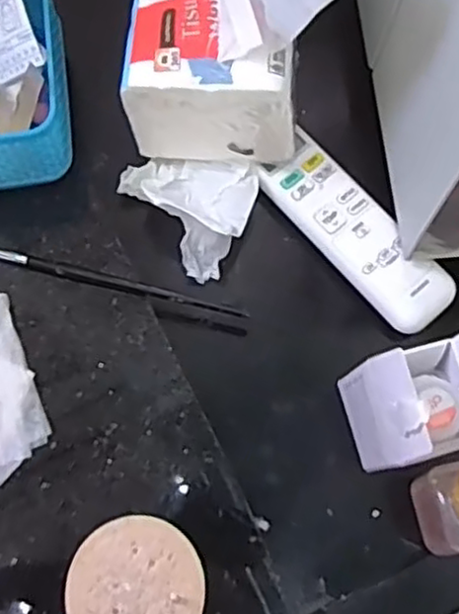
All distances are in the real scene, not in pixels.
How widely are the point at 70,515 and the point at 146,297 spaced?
125mm

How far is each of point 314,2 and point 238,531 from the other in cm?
27.0

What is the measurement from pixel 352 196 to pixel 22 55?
21.4 centimetres

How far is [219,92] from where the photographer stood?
0.378 meters

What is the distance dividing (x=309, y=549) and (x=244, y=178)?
8.64 inches

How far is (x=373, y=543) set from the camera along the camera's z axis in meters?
0.405

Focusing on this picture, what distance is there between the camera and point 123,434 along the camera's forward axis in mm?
393

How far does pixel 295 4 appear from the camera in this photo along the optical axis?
0.335 meters

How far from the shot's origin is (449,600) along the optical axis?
0.395 m

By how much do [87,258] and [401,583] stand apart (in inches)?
9.97

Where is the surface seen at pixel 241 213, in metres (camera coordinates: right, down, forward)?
(0.007, -0.058, 0.428)

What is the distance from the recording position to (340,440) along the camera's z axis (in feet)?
1.370

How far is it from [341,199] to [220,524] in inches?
7.98

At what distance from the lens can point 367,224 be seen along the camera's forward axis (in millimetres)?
431

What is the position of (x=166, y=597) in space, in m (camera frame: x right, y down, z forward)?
(-0.032, 0.143, 0.362)

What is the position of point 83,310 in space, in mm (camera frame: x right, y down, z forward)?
(-86, 2, 411)

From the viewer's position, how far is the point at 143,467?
1.273 ft

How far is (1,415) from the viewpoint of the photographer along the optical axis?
39.0cm
